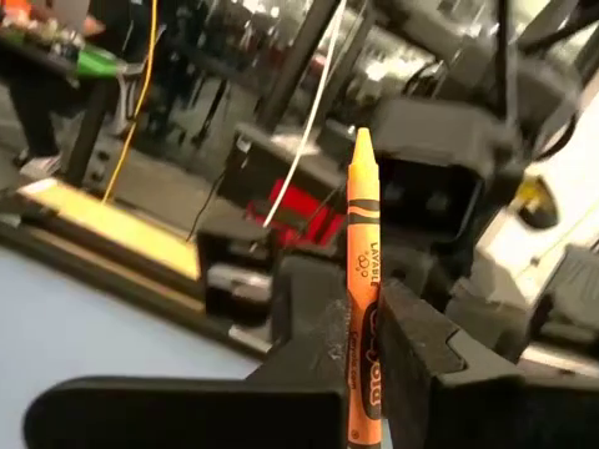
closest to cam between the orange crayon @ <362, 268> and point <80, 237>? The orange crayon @ <362, 268>
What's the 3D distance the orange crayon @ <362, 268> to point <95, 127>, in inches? 81.2 in
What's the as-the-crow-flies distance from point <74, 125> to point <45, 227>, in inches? 73.5 in
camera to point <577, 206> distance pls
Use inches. 102.0 in
